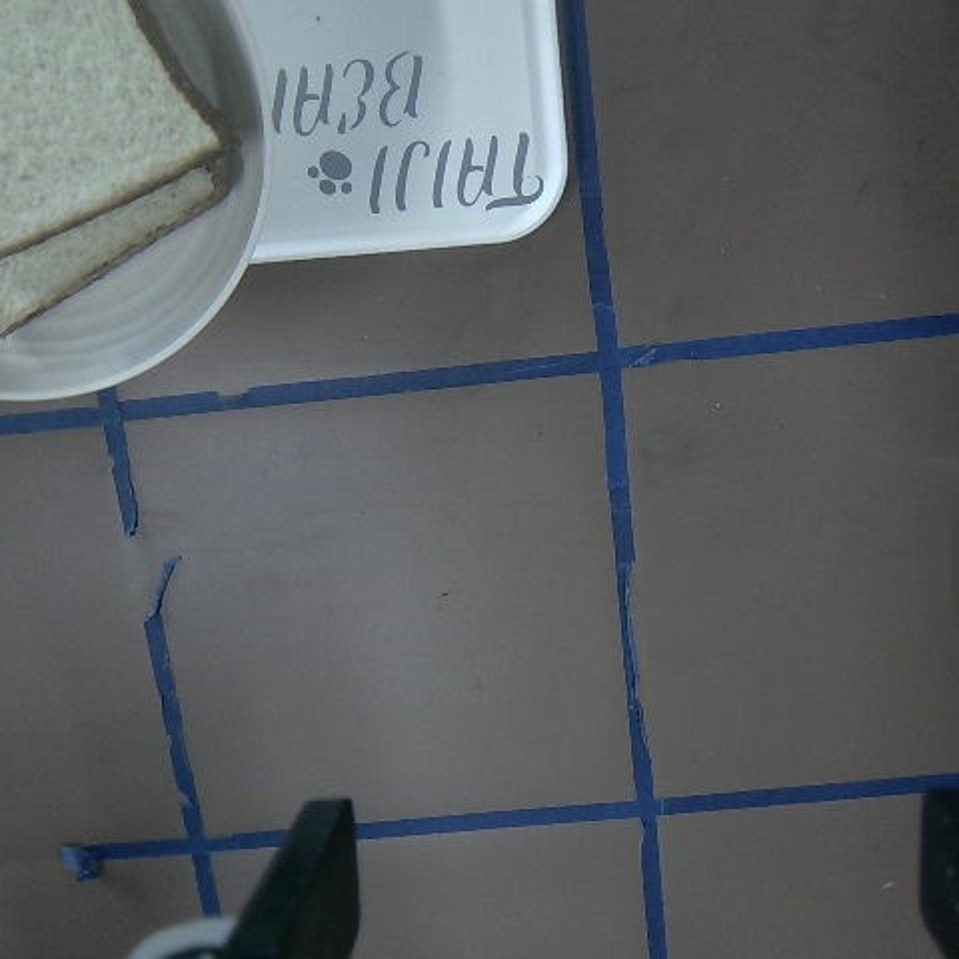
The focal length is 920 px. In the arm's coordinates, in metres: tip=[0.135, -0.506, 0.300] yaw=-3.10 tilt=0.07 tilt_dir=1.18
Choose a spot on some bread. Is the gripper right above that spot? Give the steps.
Bread: pixel (68, 140)
Going straight down, the gripper lands at: (607, 502)
Gap right in the image ≈ -0.184 m
Gap up in the image ≈ 0.152 m
Image right, in the arm's axes = (cos(yaw), sin(yaw)) = (cos(-3.10), sin(-3.10)) = (-0.999, -0.042)
Image up, in the arm's axes = (-sin(yaw), cos(yaw)) = (0.042, -0.999)
Move = gap right · image right + gap up · image up = -0.184 · (-0.999, -0.042) + 0.152 · (0.042, -0.999) = (0.190, -0.144) m
Goal = tip + move = (0.135, -0.506) + (0.190, -0.144) = (0.325, -0.650) m
Distance to move = √(0.190² + (-0.144)²) = 0.238 m
Lined up (within 0.02 m)? 0.238 ≥ 0.02, so no
